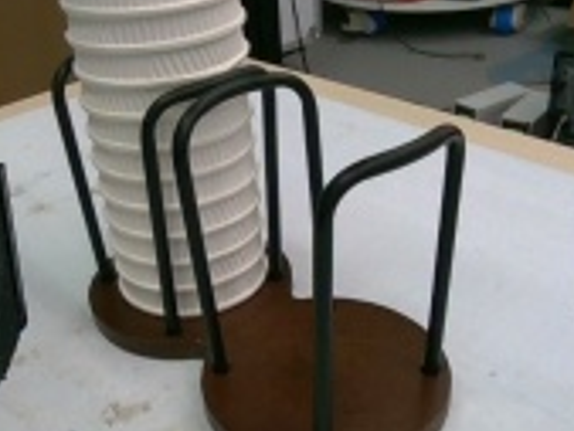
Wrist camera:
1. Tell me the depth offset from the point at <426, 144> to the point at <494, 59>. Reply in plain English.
Around 246.1 centimeters, I think.
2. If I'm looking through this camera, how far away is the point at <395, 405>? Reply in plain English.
30.0 centimeters or so.
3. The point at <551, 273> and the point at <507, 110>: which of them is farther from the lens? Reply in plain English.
The point at <507, 110>, by depth.
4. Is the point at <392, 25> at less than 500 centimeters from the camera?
yes
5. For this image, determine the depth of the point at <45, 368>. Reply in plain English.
Its depth is about 34.7 centimeters.
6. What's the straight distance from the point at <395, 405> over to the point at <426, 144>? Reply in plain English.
11.7 centimeters or so.
